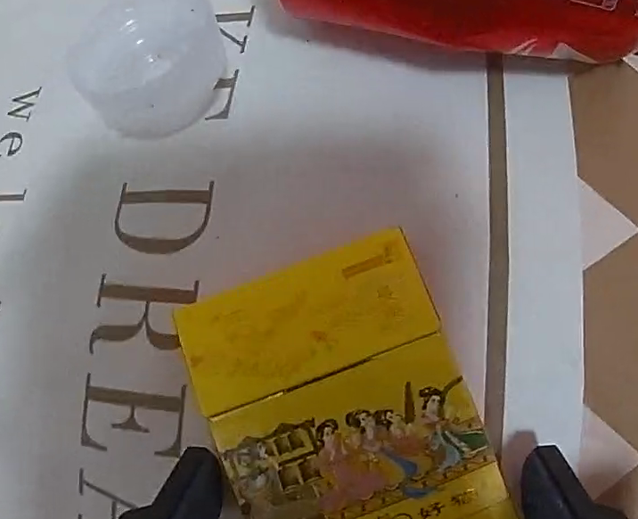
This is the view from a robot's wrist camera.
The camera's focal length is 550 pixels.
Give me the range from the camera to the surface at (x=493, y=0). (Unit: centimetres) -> The camera is 11.1 cm from the surface at (x=493, y=0).
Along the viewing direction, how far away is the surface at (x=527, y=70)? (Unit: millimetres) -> Somewhere near 134 mm.
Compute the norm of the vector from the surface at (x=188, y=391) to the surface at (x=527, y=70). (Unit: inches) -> The distance is about 4.6 in.
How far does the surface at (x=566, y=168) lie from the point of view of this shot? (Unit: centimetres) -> Roughly 12.4 cm from the viewpoint.
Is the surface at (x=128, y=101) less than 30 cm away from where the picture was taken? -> yes
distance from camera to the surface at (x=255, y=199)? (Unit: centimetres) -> Roughly 12.9 cm from the viewpoint.
